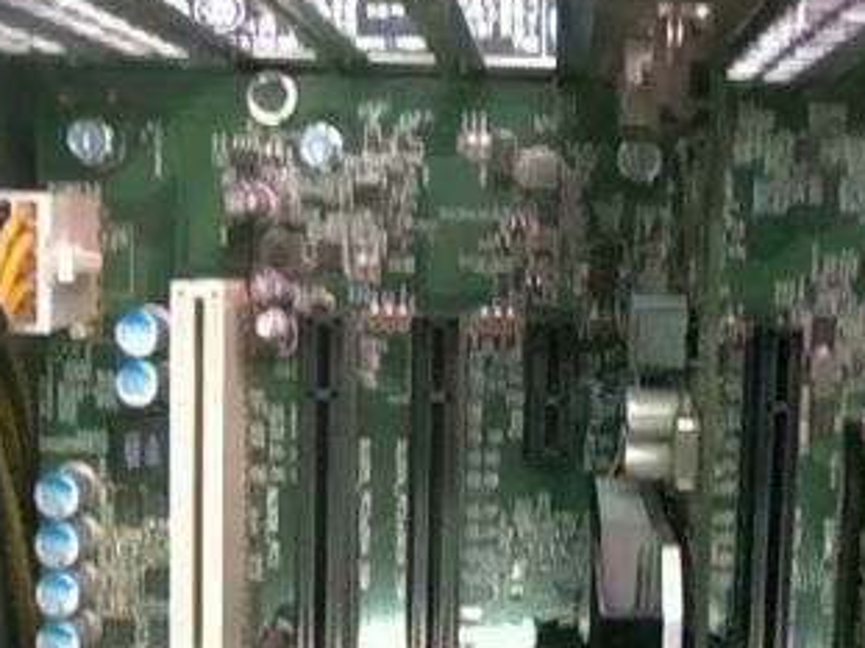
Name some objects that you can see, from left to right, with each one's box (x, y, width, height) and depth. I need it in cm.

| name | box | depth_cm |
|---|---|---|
| blue capacitor | [33, 462, 70, 58] | 19.7 |
| blue capacitor | [114, 303, 56, 56] | 19.6 |
| blue capacitor | [114, 359, 47, 50] | 19.6 |
| black expansion slot | [523, 320, 58, 147] | 20.1 |

